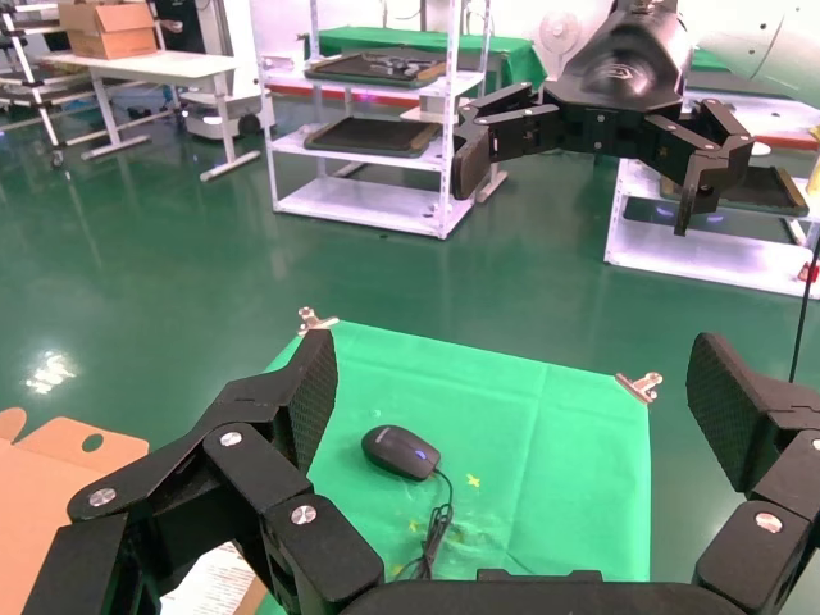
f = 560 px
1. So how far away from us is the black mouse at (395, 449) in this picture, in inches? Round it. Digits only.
27
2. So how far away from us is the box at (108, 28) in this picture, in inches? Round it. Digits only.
121
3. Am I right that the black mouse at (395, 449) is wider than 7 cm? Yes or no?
no
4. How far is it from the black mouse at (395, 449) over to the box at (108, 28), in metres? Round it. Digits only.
3.55
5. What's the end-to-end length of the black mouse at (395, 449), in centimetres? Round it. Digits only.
10
